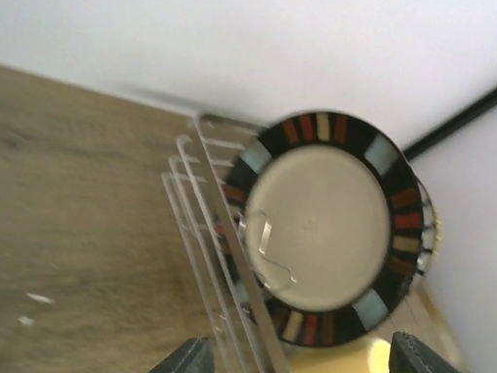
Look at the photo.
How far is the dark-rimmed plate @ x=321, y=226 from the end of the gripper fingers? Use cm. It measures 28.0cm.
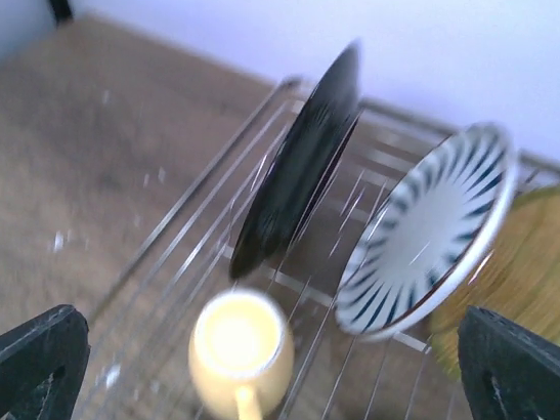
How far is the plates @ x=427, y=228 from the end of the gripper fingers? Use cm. It measures 26.8cm.
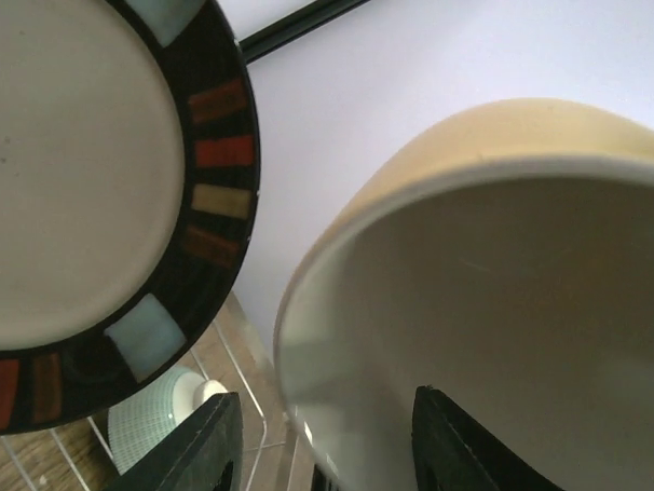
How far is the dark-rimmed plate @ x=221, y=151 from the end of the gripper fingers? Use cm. It measures 11.5cm.
